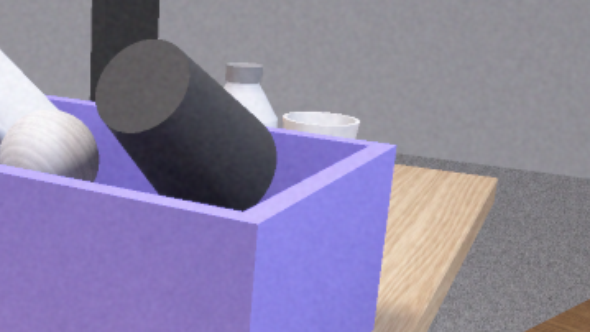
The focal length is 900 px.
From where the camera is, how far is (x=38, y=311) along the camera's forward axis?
0.428 meters

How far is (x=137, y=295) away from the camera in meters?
0.403

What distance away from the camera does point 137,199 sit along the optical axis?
0.394 metres

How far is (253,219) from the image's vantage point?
0.380 m

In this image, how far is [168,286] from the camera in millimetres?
396

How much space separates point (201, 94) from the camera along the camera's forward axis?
453mm

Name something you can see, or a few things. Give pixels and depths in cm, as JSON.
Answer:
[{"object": "cup", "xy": [184, 129], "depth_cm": 44.9}, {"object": "ball", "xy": [51, 145], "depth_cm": 46.4}]

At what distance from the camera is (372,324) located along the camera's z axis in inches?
22.72

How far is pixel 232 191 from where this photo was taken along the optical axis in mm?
501
